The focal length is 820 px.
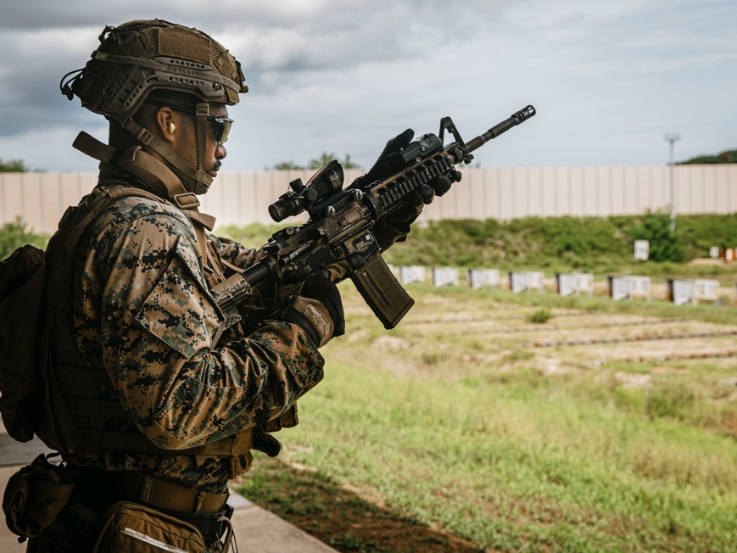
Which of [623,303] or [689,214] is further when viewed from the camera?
[689,214]

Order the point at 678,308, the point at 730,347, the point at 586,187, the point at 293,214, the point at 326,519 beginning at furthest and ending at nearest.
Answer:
the point at 586,187
the point at 678,308
the point at 730,347
the point at 326,519
the point at 293,214

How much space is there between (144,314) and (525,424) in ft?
19.7

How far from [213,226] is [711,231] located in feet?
169

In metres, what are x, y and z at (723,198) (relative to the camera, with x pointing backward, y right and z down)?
(-50.90, 22.16, -4.85)

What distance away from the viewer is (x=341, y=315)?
7.10 ft

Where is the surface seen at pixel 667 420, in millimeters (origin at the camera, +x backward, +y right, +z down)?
(-8701, 3186, 1534)

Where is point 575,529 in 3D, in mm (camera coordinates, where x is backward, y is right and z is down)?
(-4564, 1156, 1414)

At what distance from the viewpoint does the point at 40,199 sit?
115ft

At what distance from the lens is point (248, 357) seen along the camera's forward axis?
6.20 ft

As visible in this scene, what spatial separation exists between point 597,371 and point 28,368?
10.5 metres

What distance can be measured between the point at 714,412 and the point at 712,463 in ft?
9.47

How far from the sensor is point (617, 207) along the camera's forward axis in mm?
49701

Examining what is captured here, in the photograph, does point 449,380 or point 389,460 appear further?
point 449,380

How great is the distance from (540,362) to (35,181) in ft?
93.8

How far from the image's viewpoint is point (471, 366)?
12.8 meters

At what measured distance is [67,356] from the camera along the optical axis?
1957 millimetres

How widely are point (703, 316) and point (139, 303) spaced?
1801 cm

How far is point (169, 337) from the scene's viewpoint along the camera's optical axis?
1.77m

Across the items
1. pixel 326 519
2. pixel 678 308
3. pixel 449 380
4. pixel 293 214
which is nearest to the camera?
pixel 293 214

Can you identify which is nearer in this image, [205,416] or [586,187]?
[205,416]

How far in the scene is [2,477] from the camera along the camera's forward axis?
5.40 meters

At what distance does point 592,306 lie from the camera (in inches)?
824
